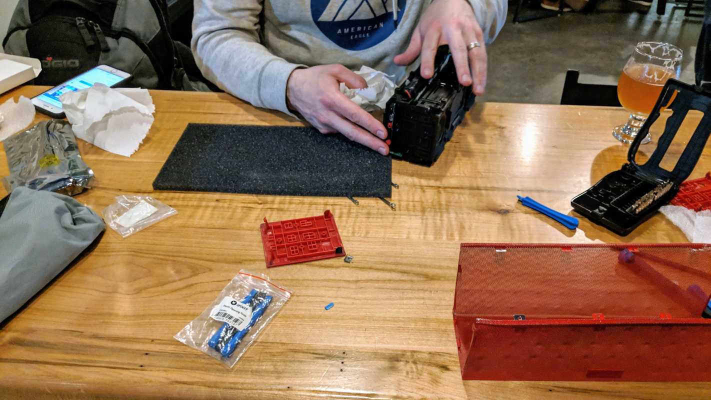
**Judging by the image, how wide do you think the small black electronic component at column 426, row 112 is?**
3.5 in

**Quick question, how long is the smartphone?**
My estimate is 5.6 in.

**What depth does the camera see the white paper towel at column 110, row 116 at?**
Roughly 32.0 in from the viewpoint.

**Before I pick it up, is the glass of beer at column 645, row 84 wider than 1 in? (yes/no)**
Yes

